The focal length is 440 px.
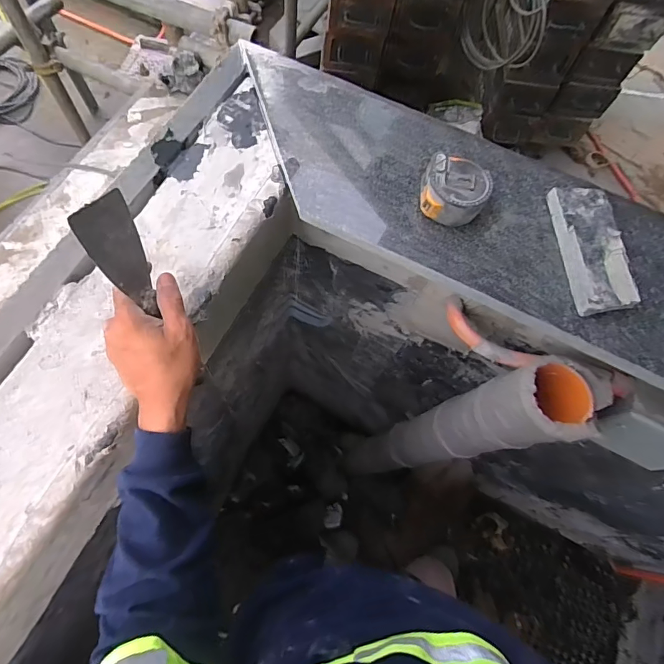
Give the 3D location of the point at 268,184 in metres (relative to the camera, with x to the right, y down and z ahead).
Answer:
(-0.080, -0.182, 0.525)

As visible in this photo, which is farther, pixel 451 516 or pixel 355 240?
pixel 451 516

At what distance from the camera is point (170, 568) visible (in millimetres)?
358

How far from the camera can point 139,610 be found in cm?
34.2

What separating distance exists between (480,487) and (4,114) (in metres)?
2.661

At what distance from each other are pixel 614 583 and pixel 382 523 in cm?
75.1

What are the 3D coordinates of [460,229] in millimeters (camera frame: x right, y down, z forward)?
(142, -116, 497)

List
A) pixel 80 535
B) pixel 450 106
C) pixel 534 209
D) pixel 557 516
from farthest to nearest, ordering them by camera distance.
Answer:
pixel 450 106
pixel 557 516
pixel 534 209
pixel 80 535

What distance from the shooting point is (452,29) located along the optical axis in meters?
1.567

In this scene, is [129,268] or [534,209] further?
[534,209]

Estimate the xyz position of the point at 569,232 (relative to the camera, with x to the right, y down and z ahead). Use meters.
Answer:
(0.258, -0.110, 0.491)

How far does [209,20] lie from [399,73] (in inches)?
38.43

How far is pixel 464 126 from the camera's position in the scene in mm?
1832

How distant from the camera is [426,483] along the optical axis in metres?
1.403

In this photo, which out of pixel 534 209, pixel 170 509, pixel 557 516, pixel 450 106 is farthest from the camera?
pixel 450 106

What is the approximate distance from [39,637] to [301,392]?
0.982m

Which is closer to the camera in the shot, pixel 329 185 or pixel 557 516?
pixel 329 185

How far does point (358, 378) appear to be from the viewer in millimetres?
1071

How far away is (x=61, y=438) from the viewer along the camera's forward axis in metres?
0.400

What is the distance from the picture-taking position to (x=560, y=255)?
49.7 cm

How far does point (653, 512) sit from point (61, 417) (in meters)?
1.100

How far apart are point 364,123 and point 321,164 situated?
0.087 metres

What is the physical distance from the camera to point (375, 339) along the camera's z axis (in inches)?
32.82
